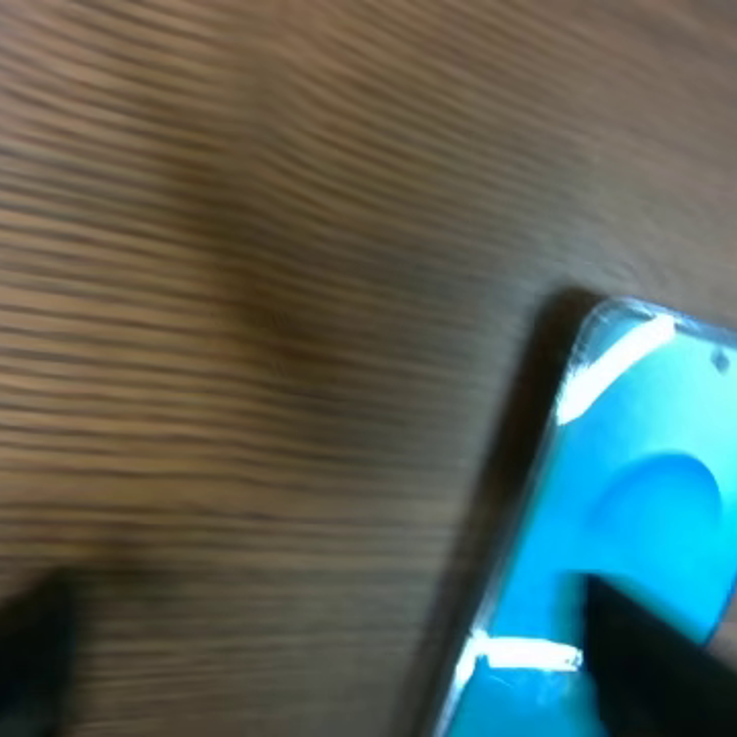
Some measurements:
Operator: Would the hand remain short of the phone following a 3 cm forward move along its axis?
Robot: Yes.
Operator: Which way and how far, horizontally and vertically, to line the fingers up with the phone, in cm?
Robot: right by 6.9 and up by 0.5
